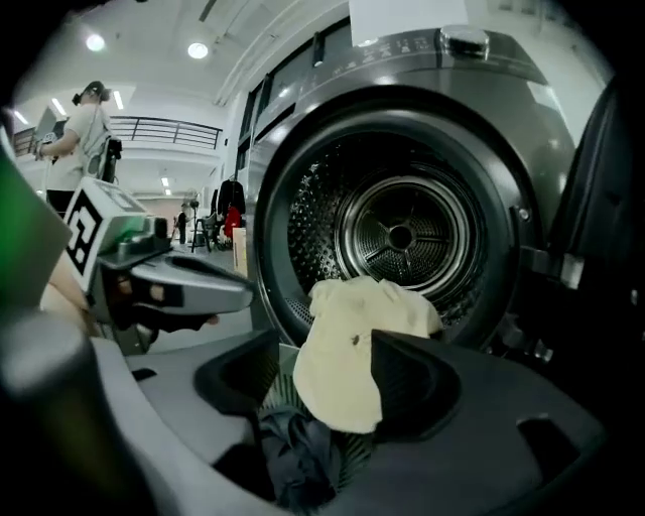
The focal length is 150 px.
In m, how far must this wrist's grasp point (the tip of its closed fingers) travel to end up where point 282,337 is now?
0.259

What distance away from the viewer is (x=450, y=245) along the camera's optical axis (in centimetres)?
46.0

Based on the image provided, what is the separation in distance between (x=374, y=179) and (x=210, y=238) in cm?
337.4

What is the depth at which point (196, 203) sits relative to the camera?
3.043 meters

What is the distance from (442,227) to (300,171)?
532mm

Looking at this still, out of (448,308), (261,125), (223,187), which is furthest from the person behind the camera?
(223,187)

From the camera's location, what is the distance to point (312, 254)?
618mm

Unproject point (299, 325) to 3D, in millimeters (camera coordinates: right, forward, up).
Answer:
(-47, 300, -147)

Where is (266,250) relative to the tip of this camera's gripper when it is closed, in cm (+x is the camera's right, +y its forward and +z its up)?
(-12.3, 23.5, 6.4)

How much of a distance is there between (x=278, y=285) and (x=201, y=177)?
526.1cm

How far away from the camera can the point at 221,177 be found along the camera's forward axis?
3.310m

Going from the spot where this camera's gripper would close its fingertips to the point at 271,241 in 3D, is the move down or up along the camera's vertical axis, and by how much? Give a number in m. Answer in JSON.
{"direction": "up", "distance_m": 0.085}

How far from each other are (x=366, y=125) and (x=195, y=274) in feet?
0.853

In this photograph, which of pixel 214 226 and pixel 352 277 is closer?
pixel 352 277

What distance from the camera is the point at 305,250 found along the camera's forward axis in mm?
582

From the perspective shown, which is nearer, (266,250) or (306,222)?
(266,250)

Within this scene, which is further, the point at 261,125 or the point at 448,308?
the point at 448,308

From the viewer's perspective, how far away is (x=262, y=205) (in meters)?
0.323

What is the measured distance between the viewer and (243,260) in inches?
45.66

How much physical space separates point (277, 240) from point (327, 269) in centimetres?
36.0

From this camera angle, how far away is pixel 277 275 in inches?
13.53

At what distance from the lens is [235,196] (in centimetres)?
269.7

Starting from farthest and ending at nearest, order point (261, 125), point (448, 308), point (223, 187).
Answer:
1. point (223, 187)
2. point (448, 308)
3. point (261, 125)

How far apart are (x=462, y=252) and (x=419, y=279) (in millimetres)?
190

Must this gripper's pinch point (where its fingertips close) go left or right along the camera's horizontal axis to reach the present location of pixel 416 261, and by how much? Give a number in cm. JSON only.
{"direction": "right", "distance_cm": 38.1}

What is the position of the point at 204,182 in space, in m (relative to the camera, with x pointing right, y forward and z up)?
(-3.517, 3.594, 2.153)

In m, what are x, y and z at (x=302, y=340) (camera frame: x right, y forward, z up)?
(-0.040, 0.290, -0.177)
